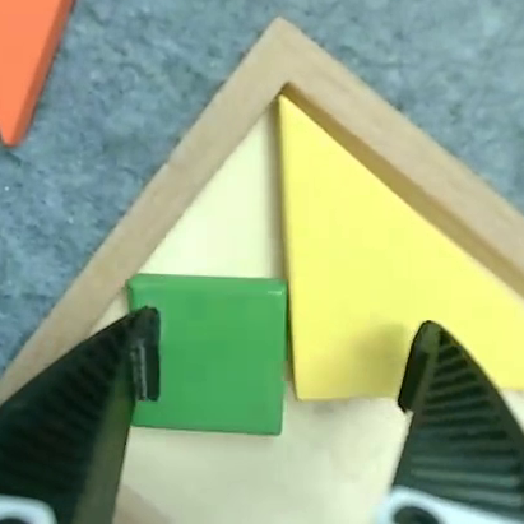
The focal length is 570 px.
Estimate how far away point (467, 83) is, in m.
0.129
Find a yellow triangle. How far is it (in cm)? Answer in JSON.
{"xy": [378, 282], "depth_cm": 12.7}
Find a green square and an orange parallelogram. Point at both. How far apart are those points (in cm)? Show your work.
Green square: pixel (212, 352), depth: about 13.0 cm
Orange parallelogram: pixel (14, 8), depth: about 12.2 cm
Gap across the image: about 8.6 cm
Depth gap = 13.0 - 12.2 = 0.8 cm
Total distance = sqrt(gap across the image^2 + depth gap^2) = sqrt(8.6^2 + 0.8^2) = 8.6 cm
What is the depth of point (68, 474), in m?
0.081
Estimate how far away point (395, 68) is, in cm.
12.9
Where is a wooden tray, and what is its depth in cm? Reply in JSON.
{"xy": [162, 205], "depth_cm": 12.9}
